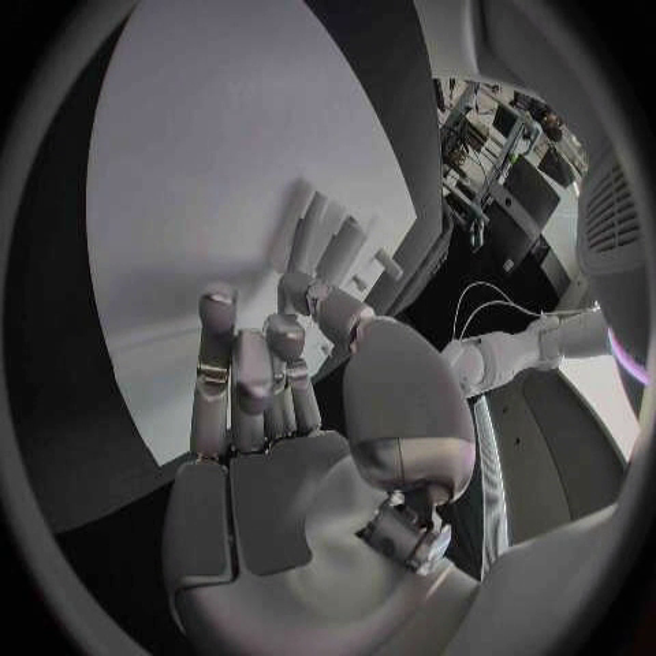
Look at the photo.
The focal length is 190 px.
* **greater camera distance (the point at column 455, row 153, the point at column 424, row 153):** The point at column 455, row 153.
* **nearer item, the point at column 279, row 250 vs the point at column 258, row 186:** The point at column 258, row 186.
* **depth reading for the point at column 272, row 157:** 8.5 centimetres.
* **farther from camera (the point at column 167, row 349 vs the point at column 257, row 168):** The point at column 167, row 349.
